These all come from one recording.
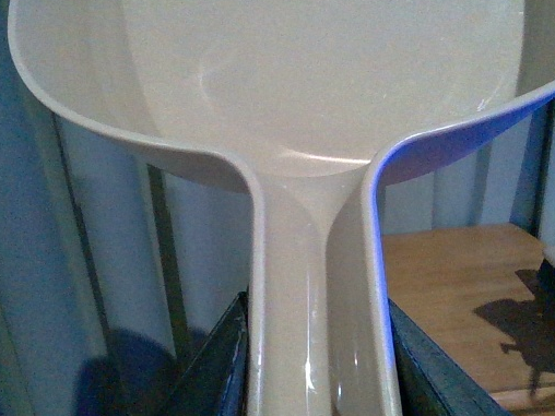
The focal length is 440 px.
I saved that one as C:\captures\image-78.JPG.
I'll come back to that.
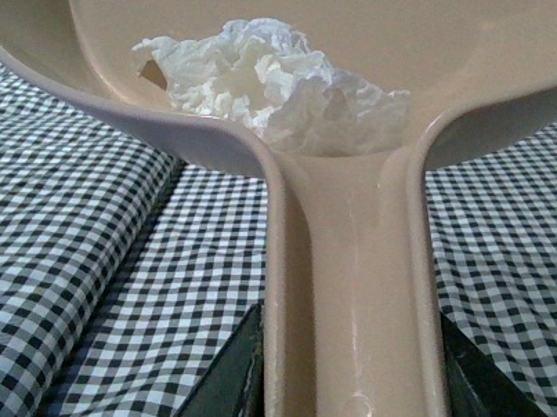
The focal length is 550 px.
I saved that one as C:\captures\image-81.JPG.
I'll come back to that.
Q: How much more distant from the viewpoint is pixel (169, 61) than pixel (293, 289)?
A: About 8.4 centimeters.
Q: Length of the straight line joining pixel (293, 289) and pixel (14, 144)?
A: About 78.4 centimeters.
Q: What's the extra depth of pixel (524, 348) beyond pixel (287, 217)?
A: About 38.7 centimeters.
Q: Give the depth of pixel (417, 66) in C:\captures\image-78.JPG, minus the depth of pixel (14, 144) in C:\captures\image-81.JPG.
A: -59.7 centimeters.
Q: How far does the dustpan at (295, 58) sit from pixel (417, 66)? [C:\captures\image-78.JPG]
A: About 4.9 centimeters.
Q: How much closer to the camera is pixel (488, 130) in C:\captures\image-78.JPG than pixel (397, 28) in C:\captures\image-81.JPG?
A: 7.5 centimeters.
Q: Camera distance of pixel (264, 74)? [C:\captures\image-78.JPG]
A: About 18.3 centimeters.
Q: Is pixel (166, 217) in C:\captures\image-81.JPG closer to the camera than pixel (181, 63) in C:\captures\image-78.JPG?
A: No.
